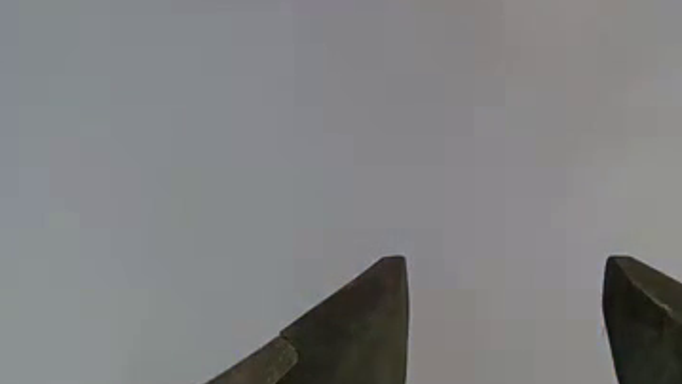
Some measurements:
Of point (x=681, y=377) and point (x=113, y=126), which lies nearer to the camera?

point (x=681, y=377)

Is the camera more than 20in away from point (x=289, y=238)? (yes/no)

No.

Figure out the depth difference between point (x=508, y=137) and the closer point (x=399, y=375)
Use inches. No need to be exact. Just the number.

9

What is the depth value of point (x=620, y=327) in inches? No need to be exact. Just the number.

4

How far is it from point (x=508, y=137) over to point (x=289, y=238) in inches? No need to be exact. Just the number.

5

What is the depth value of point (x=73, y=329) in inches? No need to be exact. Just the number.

10

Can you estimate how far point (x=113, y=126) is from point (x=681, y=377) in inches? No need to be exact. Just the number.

10

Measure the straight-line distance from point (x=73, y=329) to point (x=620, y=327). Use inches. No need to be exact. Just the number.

9

